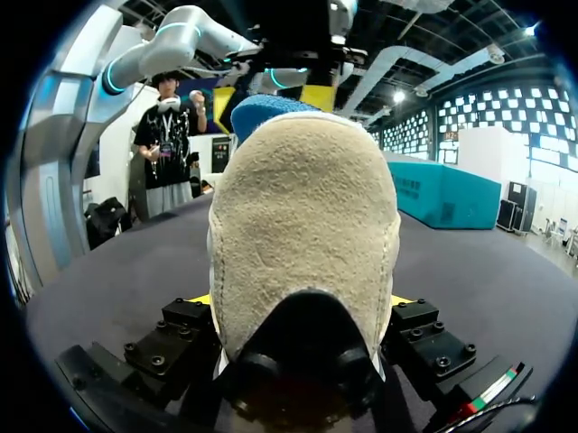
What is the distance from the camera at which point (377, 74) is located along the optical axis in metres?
3.394

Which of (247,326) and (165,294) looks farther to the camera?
(165,294)

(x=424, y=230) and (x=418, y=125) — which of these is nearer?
(x=424, y=230)

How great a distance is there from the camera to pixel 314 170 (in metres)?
0.059

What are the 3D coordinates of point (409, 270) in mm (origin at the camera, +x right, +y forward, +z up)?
(128, 195, -57)

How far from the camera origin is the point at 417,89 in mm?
3830

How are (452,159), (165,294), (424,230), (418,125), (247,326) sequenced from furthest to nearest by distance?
(418,125) → (452,159) → (424,230) → (165,294) → (247,326)

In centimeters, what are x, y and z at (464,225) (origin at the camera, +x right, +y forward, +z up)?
(40.5, 34.4, -0.8)

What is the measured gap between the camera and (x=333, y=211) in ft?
0.191

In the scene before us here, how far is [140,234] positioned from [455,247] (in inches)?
21.89

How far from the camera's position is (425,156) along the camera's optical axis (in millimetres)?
5150

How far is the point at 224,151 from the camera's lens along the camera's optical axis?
13.115 feet

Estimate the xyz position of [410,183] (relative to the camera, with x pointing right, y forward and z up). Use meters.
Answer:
(0.290, 0.440, 0.102)

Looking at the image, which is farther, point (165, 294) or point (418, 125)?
point (418, 125)

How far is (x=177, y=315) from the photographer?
6.2cm

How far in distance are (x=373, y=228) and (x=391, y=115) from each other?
7493 millimetres

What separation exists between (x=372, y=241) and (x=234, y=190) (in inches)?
1.92

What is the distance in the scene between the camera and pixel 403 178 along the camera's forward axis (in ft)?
1.566

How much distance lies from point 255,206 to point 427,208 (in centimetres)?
43.3

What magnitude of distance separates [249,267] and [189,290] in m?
0.133

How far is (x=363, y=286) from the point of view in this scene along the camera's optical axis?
57 millimetres

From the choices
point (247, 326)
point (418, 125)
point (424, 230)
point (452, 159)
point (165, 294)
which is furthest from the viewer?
point (418, 125)

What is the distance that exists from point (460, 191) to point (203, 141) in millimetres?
4606
